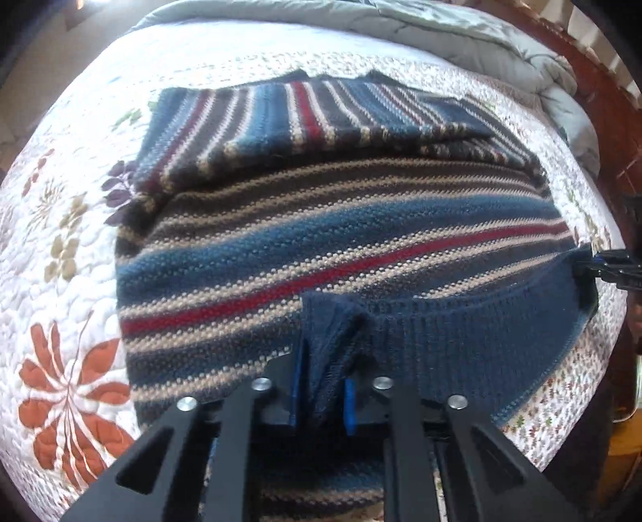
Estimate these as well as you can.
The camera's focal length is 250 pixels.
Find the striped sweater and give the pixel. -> [329, 240]
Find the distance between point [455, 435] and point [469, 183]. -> 8.9 in.
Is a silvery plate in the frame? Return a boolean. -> False
